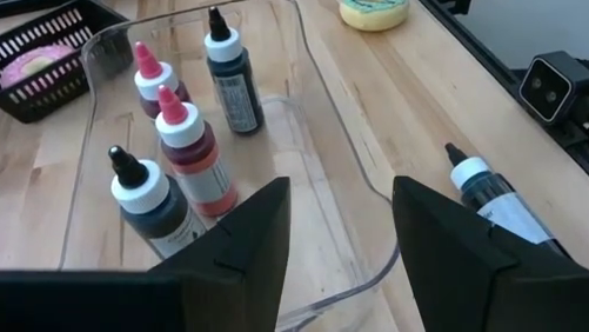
Which side of the fingers is the bottle at (229,65) on, and how far over in centimeters? Return JSON. Use signs: + is right.
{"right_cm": -7.4}
Would the jaws have to travel up or down in the wrist-cam image to be aimed directly at the white cap at (140,198)? Return JSON.
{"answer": "down"}
fingers -> the donut at (375,0): lateral, vertical, depth in centimeters? Return JSON. Count right and up and forward as positive.
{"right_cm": 6.6, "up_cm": 3.8, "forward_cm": 37.7}
